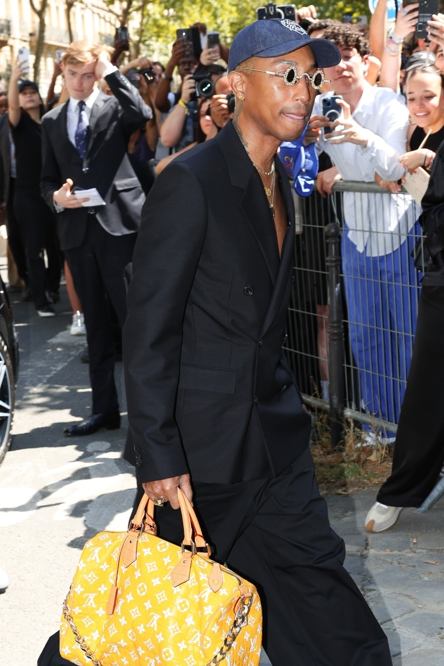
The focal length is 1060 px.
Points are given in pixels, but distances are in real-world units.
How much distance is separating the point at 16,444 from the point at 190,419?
4.40 meters

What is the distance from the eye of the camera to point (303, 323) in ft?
21.7

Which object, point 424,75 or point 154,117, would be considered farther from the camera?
point 154,117

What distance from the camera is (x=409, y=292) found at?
563 centimetres

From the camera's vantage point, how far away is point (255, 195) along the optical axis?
2971 mm

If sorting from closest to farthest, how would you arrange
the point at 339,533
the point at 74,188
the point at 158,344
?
the point at 158,344 < the point at 339,533 < the point at 74,188

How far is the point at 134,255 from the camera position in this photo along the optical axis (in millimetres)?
2928

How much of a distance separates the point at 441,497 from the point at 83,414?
312 cm

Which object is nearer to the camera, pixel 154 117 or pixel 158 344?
pixel 158 344

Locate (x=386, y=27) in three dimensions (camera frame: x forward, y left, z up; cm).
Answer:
(714, -110, 203)

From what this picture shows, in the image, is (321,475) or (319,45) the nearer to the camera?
(319,45)

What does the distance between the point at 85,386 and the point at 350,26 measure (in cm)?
360

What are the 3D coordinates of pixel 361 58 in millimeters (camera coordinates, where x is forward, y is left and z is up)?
(6549, -854, 1678)

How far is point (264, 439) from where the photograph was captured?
298 centimetres

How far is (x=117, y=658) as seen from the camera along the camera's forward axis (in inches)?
114

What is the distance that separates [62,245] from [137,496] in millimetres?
4347

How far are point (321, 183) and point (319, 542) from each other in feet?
11.2

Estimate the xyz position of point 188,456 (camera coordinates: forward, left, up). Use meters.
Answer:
(2.98, 0.10, -0.35)

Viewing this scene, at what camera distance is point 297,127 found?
2.93 m

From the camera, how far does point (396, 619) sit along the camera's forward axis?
4.14 metres

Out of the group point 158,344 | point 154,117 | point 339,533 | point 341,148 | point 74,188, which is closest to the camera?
point 158,344

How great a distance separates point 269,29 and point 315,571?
5.01 feet

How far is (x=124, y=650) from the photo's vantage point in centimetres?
286
